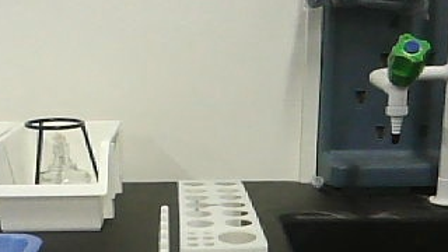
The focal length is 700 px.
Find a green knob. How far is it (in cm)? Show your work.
Position in the image: (408, 56)
Endpoints: (389, 54), (423, 68)
Apparent size = √((423 − 389)² + (68 − 54)²) = 37 px
Real size ≈ 3.9 cm
Depth = focal length × real size ÷ apparent size = 700 × 3.9 ÷ 37 = 73.8 cm
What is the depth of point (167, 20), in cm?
108.1
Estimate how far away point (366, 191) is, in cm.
105.3
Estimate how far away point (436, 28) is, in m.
1.05
